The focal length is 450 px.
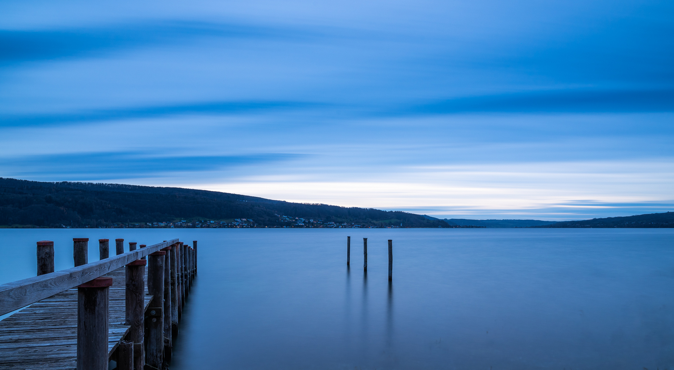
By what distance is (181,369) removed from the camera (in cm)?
990

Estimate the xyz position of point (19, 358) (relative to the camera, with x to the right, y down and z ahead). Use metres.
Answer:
(-3.02, 1.65, 4.32)

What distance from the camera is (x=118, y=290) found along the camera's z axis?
8438 mm

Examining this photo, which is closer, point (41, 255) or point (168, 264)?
point (41, 255)

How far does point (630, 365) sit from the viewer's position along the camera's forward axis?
1003 cm

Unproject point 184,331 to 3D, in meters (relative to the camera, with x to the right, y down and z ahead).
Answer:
(-4.45, 4.26, 13.23)

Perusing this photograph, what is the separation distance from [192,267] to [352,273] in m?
9.48

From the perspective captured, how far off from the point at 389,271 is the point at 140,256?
18.2 m

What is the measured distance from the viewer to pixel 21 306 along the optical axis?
7.77ft

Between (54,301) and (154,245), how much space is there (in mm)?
2143

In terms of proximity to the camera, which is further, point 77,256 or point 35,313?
point 77,256

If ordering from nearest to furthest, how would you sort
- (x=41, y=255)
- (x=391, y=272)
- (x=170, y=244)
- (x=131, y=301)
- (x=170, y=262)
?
(x=131, y=301)
(x=41, y=255)
(x=170, y=262)
(x=170, y=244)
(x=391, y=272)

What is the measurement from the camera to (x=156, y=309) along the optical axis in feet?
26.0

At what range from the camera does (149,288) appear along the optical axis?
25.5 ft

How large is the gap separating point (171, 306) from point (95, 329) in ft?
29.8

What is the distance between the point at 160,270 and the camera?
7.68 meters

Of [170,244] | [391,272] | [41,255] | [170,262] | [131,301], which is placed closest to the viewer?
[131,301]

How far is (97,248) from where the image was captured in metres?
54.9

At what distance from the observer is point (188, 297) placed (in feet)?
63.1

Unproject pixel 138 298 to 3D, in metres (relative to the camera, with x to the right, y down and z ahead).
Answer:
(-2.48, 1.42, 5.70)

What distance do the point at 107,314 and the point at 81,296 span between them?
9.1 inches

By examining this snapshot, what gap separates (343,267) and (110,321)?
25540 mm

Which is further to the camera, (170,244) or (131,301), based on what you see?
(170,244)
